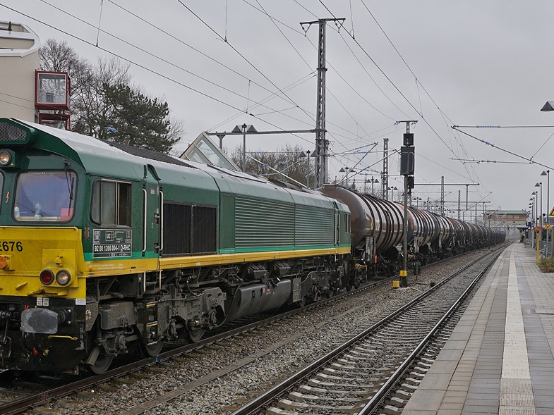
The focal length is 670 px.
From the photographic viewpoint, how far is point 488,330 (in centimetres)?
1424

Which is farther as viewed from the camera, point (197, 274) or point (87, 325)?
point (197, 274)

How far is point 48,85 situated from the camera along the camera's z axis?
42.2 m

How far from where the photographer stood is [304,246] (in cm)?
1817

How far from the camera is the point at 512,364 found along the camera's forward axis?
400 inches

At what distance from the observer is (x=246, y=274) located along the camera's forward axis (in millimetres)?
14698

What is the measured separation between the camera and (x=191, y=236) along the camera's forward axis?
1168 centimetres

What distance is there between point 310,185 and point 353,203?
30117 millimetres

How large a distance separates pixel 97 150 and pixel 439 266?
3592cm

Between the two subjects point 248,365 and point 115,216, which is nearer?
point 115,216

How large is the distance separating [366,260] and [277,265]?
31.7 ft

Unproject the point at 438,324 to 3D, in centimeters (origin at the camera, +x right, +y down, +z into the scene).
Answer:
(361, 262, 1495)

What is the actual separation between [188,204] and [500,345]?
615 centimetres

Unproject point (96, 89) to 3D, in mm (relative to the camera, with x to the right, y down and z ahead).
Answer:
(-13943, -9137, 52160)

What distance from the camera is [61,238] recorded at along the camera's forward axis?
8.44 meters

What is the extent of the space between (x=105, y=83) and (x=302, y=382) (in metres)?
39.6

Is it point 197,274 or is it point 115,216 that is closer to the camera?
point 115,216

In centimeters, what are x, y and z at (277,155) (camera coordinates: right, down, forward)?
(7, -558, 7218)

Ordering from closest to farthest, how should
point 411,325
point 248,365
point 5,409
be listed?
point 5,409 → point 248,365 → point 411,325

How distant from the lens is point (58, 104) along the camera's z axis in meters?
41.9

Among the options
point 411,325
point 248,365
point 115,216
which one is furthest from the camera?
point 411,325

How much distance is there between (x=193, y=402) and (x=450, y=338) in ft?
21.4

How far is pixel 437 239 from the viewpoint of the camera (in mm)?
44505
